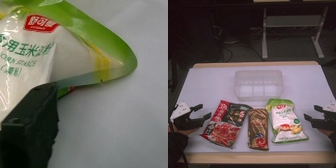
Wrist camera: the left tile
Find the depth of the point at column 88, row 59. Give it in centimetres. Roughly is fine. 18
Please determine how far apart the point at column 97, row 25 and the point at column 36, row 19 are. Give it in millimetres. 51
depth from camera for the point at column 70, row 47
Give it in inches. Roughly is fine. 7
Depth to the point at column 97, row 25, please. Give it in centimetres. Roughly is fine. 19
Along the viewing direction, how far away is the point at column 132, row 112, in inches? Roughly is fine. 7
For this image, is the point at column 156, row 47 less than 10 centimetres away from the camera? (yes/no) No.
